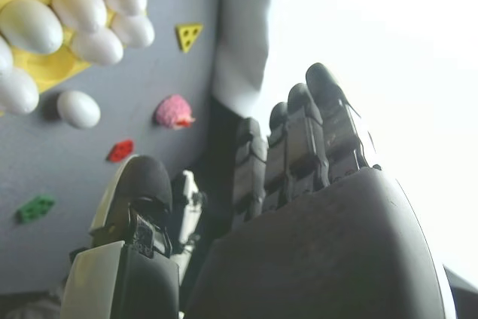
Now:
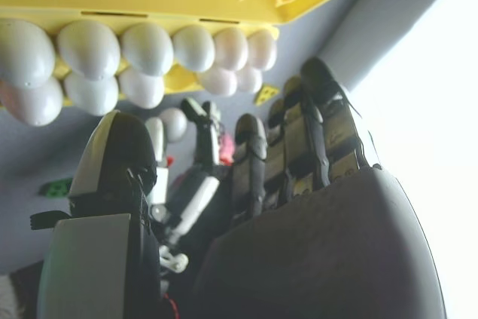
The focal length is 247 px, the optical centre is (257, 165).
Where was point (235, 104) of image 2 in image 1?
[160, 60]
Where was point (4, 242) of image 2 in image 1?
[24, 268]
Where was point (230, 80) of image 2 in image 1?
[110, 42]
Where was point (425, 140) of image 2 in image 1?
[370, 20]
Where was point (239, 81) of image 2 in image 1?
[122, 38]
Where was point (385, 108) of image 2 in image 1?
out of view
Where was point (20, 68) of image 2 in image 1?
out of view
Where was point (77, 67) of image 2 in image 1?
out of view
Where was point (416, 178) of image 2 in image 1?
[376, 67]
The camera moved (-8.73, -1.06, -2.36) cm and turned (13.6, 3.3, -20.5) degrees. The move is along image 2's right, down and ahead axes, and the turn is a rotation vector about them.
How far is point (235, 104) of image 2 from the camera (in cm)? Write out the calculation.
In image 1: (160, 60)
Lens distortion: small
Corrected for the turn = (160, 60) rotated by (-13.6, -3.3, 20.5) degrees = (183, 94)
Disparity in x = 183 - 235 = -52 px
Pixels from centre = 183 - 257 = -74 px
Depth = (focal length * move right - pixels from centre * move ahead) / disparity = (247 * (-8.73) - (-74) * (-2.36)) / (-52) = (-2156.31 - 174.64) / (-52) = -2330.95 / (-52) = 44.8 cm
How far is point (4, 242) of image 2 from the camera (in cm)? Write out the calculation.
In image 1: (24, 268)
Lens distortion: too large to triangulate
Depth by eye ≈ 41.0 cm
